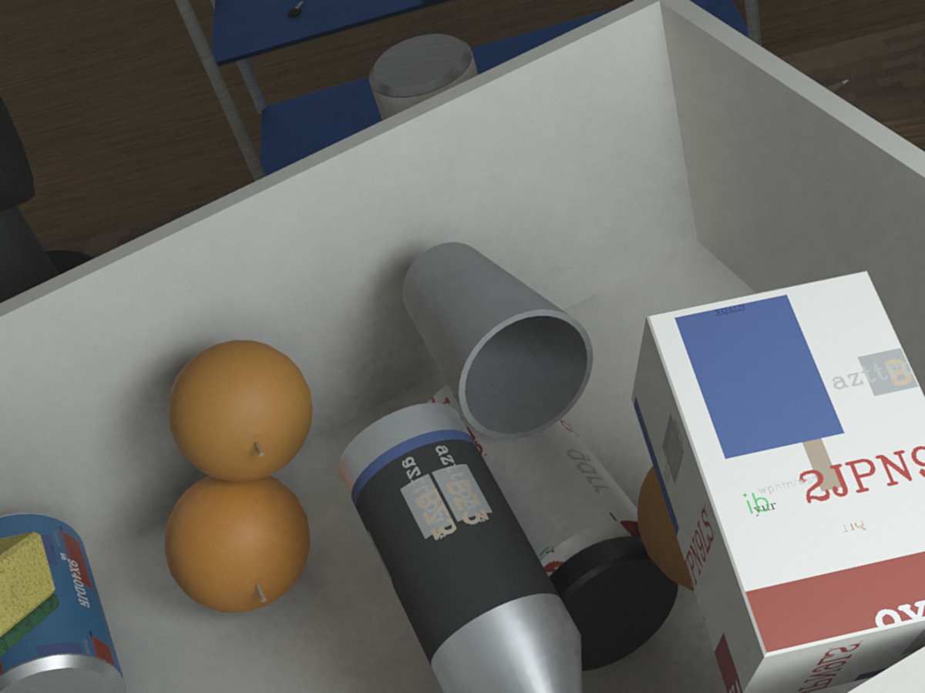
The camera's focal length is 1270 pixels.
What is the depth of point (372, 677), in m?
0.615
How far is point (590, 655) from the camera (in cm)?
57.1
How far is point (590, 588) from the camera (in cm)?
54.3
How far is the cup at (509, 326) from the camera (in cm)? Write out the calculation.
True size: about 6.1 cm
Endpoints: (438, 365), (552, 303)
Apparent size = sqrt((552 - 438)^2 + (365 - 303)^2) = 130 px
Distance from the camera = focal length * true size / apparent size = 1270 * 6.1 / 130 = 59.6 cm
